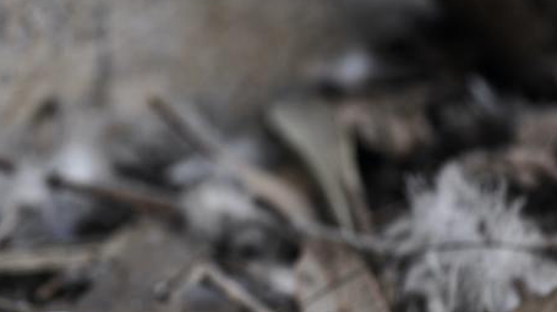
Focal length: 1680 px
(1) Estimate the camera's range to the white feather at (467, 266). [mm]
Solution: The white feather at (467, 266) sits about 301 mm away.
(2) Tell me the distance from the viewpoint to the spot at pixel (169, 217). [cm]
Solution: It's 34.5 cm away.
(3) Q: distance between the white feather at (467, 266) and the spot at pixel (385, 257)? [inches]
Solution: 0.9 in or so.
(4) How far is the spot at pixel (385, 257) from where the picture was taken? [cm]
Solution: Approximately 32.1 cm.
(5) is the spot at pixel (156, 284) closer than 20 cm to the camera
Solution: no
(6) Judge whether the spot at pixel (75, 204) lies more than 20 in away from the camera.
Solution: no
